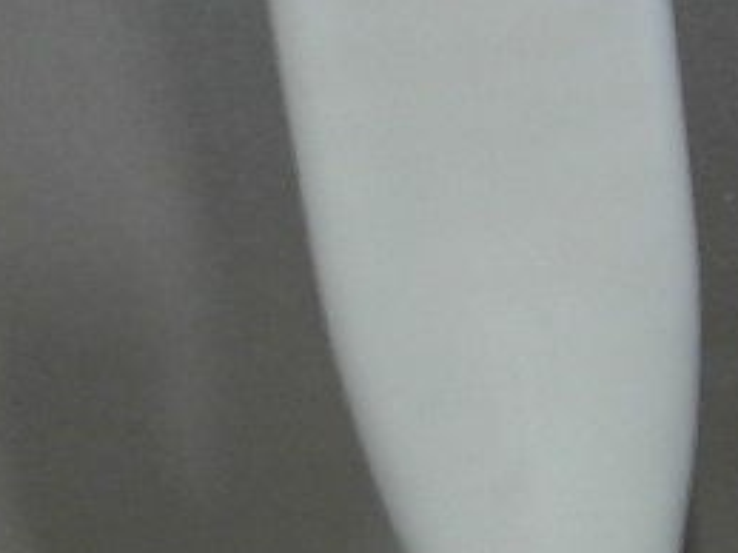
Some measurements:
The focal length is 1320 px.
Input: depth of the spot at (249, 1)
Measure in inches.
Output: approx. 7.4 inches
Input: the depth at the spot at (588, 132) in inches?
Output: approx. 5.8 inches
Input: From where this photo was taken, how far away is the spot at (195, 115) in inches?
Output: approx. 7.5 inches
Input: the depth at the spot at (86, 280) in inches?
Output: approx. 7.7 inches
Input: how about the spot at (237, 374), is it farther than 10 inches from the camera
True or false?
Output: false
Input: Distance of the spot at (480, 386) from the lens in inches?
Output: approx. 6.1 inches
